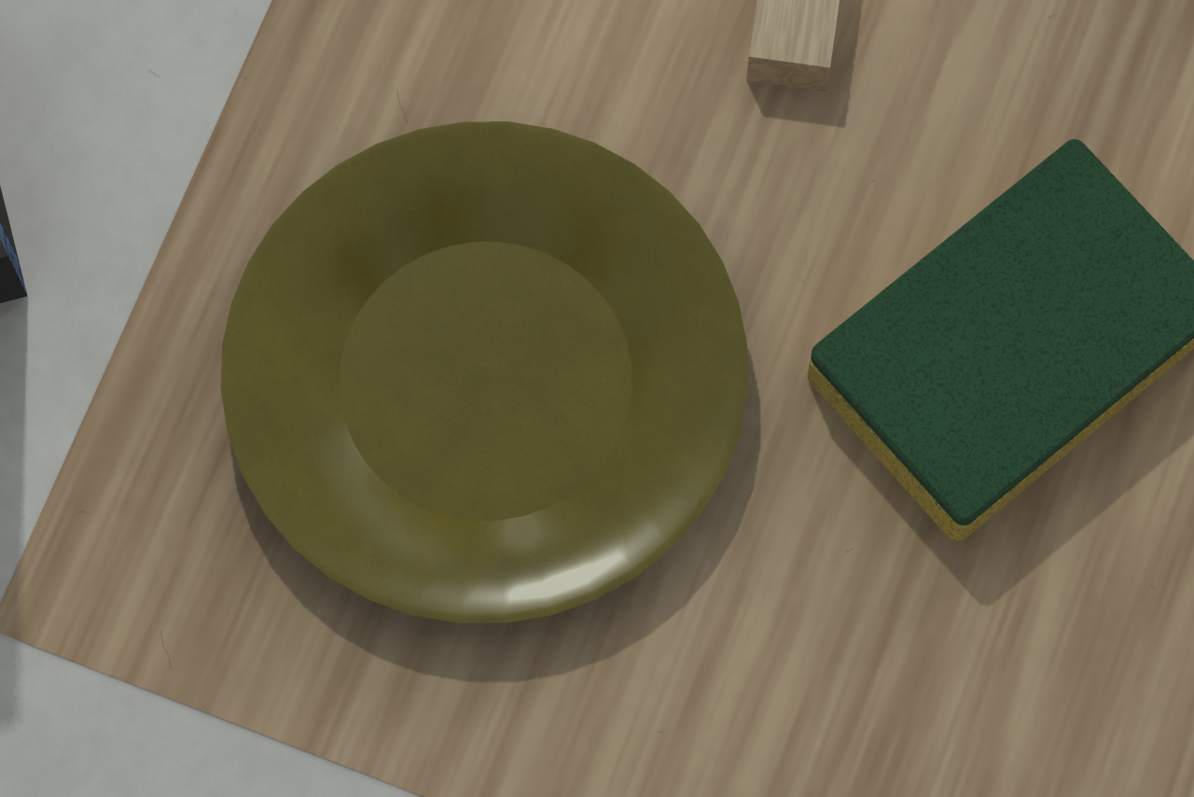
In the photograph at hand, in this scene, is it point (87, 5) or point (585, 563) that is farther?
point (87, 5)

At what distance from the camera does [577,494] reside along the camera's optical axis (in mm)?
1041

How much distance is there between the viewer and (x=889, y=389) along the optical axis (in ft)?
3.378

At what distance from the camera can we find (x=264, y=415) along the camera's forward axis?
103.9 centimetres

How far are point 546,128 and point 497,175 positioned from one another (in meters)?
0.021

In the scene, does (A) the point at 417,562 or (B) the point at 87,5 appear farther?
(B) the point at 87,5

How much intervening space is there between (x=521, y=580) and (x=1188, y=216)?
0.774ft

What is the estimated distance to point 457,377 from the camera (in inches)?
41.44

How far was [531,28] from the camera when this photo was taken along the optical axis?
1091 millimetres

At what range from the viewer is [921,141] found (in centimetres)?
108.0

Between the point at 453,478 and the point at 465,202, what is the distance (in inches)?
3.39

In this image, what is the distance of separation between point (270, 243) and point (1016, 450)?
0.760 feet

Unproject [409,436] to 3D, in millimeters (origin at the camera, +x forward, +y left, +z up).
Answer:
(1047, 56, -11)

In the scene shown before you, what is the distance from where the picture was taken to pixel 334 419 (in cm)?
104.7

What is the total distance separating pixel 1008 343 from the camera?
3.392ft

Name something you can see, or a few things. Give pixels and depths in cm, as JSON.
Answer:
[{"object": "sponge", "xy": [1011, 340], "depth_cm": 103.4}]

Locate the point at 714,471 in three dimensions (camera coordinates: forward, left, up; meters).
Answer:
(1.031, -0.035, -0.022)
